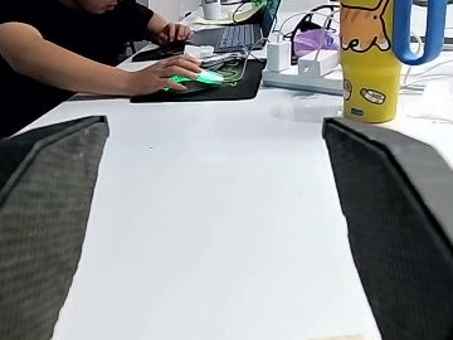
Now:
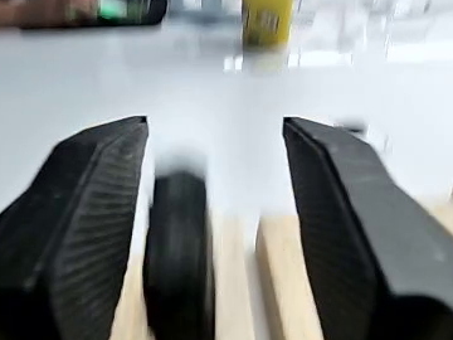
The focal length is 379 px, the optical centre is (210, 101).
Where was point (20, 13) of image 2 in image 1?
[129, 85]
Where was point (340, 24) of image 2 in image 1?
out of view
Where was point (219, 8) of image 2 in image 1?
[317, 74]
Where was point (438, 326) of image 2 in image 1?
on the gripper
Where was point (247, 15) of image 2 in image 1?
[349, 89]
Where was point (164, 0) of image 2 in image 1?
[259, 64]
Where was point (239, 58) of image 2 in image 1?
hidden
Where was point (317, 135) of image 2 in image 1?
on the gripper
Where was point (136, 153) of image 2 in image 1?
on the gripper
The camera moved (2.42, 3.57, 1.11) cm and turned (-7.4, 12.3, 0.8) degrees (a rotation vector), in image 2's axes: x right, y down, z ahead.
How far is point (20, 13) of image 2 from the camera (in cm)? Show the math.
Same point in image 1: (129, 85)
Lens distortion: small
With the camera's turn undone = (129, 85) rotated by (7.4, -12.3, -0.8) degrees = (36, 34)
Parallax in y = 34 − 13 = 21 px
Pixels from centre = 34 − 101 = -67 px
Depth = (focal length × move down − pixels from centre × move ahead) ÷ parallax = (379 × 3.57 − (-67) × 1.11) ÷ 21 = (1353.03 − (-74.37)) ÷ 21 = 1427.4 ÷ 21 = 68.0 cm
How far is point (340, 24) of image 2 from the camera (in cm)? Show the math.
Same point in image 1: out of view, so can't triangulate
Depth by eye ≈ 61.5 cm
